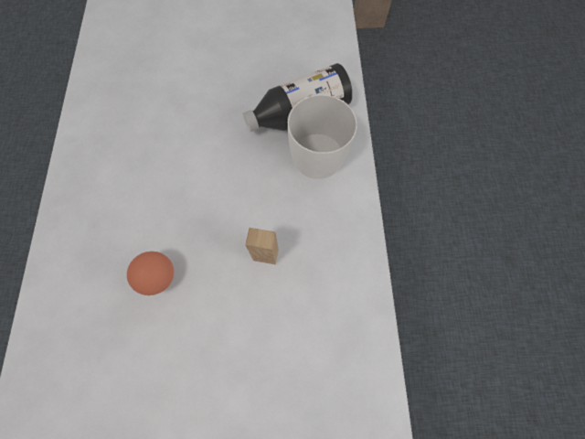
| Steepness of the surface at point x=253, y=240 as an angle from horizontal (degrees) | 1 |
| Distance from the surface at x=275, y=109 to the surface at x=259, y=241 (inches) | 8.3 |
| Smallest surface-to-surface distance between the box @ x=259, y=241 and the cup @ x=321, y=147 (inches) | 4.6 |
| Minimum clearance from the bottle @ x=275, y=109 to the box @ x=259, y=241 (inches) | 6.7 |
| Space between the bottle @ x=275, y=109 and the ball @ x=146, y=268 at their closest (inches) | 8.5 |
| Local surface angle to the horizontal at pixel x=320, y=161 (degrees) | 88 |
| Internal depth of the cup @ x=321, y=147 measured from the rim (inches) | 3.2 |
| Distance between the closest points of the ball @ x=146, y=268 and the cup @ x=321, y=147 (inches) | 8.6 |
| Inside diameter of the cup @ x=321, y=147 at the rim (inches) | 3.5 |
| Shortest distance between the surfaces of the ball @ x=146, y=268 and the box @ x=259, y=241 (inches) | 4.0 |
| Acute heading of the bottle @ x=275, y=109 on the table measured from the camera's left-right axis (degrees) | 26 |
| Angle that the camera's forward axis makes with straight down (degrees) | 20 |
